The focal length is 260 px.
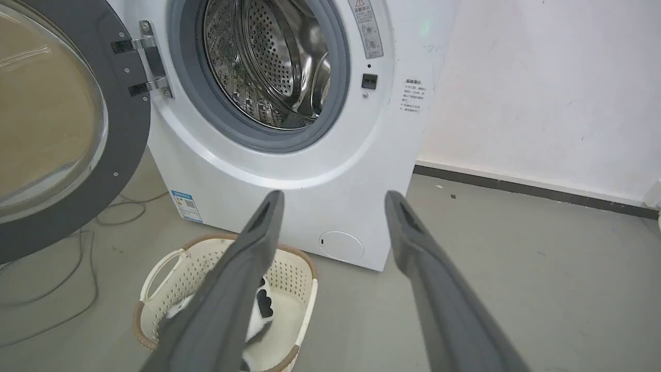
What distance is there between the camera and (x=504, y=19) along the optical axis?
0.66 meters

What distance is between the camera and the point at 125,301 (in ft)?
1.88

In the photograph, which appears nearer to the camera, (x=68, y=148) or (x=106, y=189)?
(x=68, y=148)

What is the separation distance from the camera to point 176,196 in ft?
2.24

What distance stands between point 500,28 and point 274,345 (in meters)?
0.96

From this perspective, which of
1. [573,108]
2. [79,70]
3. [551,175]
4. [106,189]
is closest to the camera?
[79,70]

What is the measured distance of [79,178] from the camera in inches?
13.60

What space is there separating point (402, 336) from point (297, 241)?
32.1cm

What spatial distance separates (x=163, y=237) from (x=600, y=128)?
53.57 inches

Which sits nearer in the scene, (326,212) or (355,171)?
(355,171)

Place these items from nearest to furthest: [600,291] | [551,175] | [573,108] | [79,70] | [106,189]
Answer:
[79,70] → [106,189] → [600,291] → [573,108] → [551,175]

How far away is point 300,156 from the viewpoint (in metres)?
0.51

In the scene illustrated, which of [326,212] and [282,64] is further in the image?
[282,64]

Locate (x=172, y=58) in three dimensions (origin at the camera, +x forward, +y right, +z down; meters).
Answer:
(0.454, -0.293, -0.235)

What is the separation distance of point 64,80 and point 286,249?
1.456ft

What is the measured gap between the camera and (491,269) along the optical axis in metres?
0.68

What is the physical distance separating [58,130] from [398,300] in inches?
27.65

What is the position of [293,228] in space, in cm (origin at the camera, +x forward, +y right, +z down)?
(62.2, -9.2, 10.6)

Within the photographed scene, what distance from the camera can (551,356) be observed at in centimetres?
50.9

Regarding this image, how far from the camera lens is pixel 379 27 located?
33.8cm

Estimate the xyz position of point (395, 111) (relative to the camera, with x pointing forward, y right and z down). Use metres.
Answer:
(0.383, 0.100, -0.112)

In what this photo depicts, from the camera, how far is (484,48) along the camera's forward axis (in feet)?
2.31

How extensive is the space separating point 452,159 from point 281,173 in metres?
0.67
